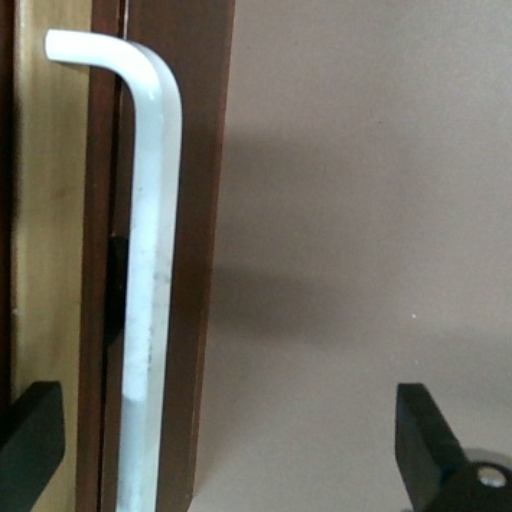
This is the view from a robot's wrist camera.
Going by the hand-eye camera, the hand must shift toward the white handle up.
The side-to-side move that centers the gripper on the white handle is 0.7 inches to the left.
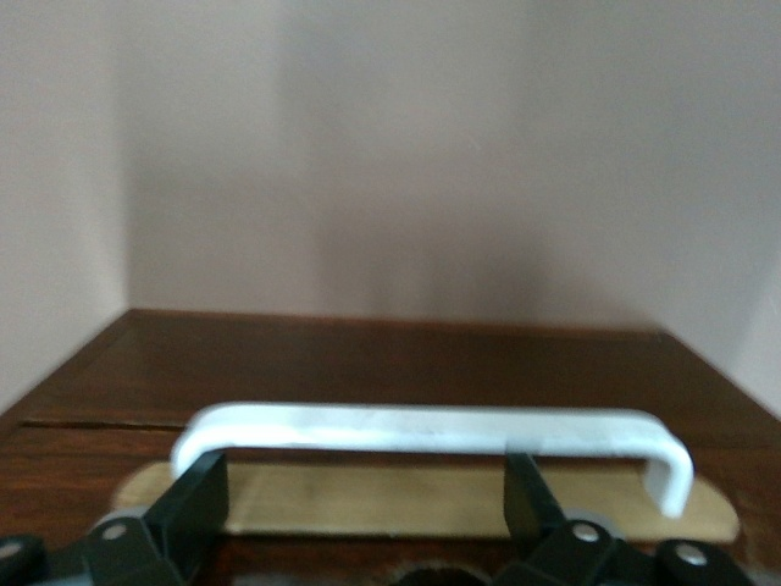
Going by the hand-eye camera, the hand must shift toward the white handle up.
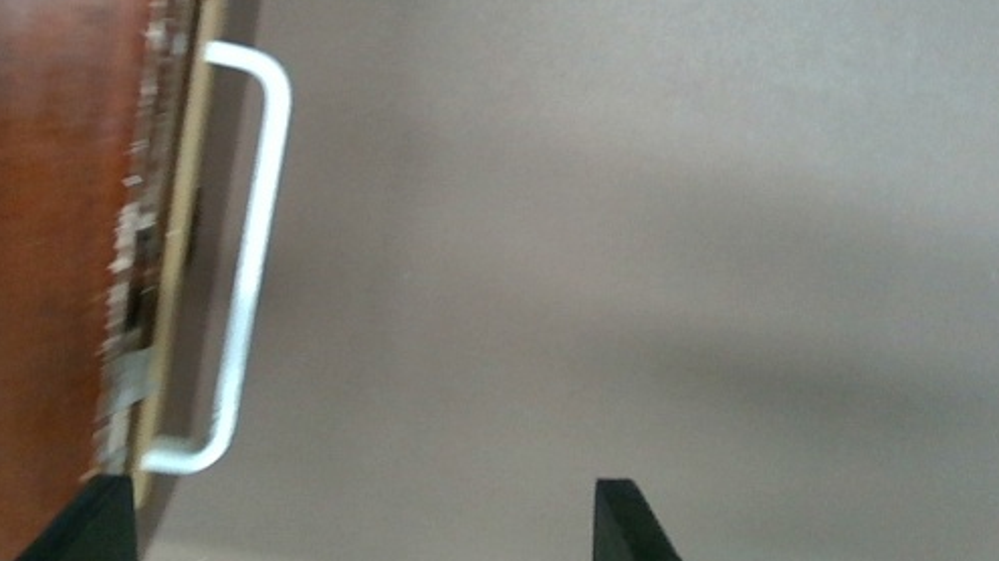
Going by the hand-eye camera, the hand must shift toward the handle up.
